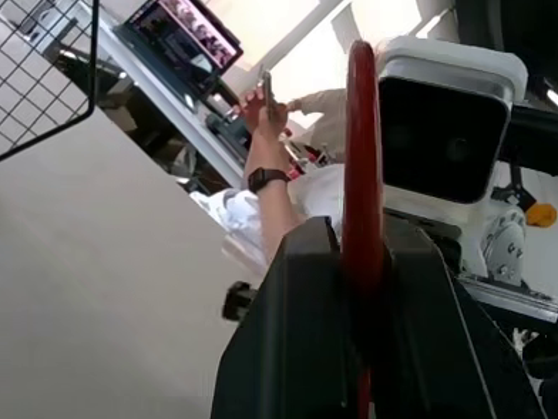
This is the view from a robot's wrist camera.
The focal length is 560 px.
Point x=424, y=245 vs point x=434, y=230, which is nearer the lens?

Point x=424, y=245

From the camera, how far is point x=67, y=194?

38.8 centimeters

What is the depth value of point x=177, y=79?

146.0 centimeters

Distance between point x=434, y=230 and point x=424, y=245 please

12.4 centimeters

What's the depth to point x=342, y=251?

7.5 centimeters

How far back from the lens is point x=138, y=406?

27.8 centimeters

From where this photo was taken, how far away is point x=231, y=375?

6.7 centimeters

